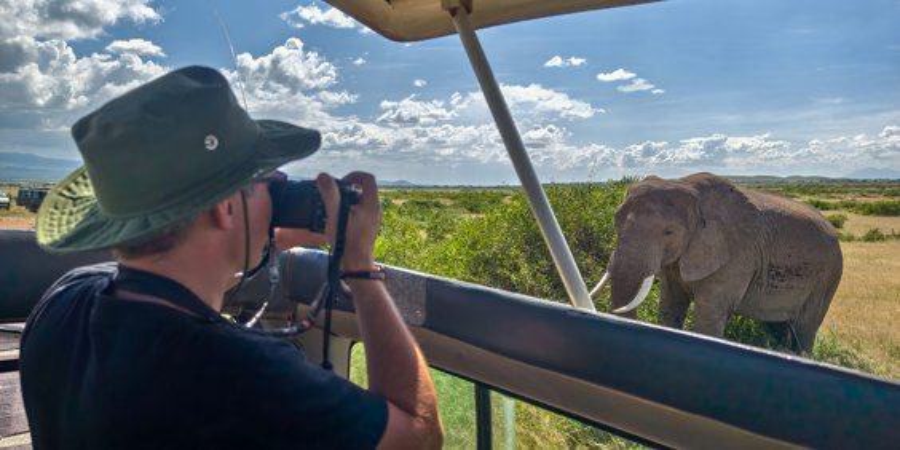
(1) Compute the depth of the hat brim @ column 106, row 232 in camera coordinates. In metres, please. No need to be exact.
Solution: 0.83 meters
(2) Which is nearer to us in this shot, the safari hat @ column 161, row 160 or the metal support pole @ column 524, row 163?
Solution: the safari hat
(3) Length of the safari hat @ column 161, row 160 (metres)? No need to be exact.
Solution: 0.33 meters
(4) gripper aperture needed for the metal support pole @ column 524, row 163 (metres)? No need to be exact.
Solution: 0.04 meters
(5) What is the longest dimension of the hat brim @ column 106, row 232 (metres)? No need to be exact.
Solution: 0.37 meters
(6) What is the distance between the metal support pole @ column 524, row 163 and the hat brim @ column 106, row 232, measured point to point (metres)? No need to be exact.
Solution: 0.87 meters
